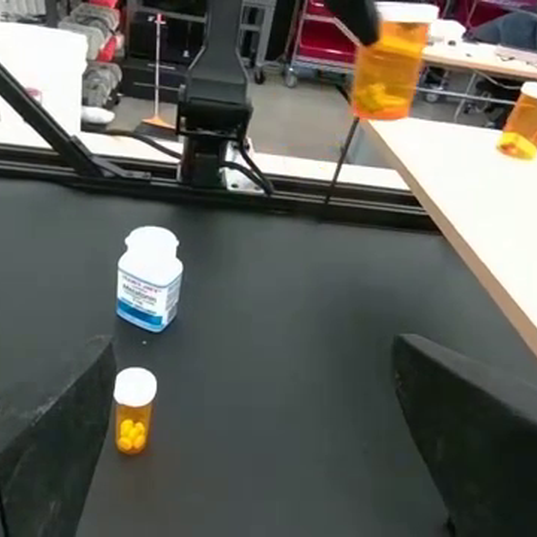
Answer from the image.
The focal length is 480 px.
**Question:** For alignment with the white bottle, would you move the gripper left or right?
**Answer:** Left

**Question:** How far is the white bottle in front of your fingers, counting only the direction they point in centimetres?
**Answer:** ~27.2 centimetres

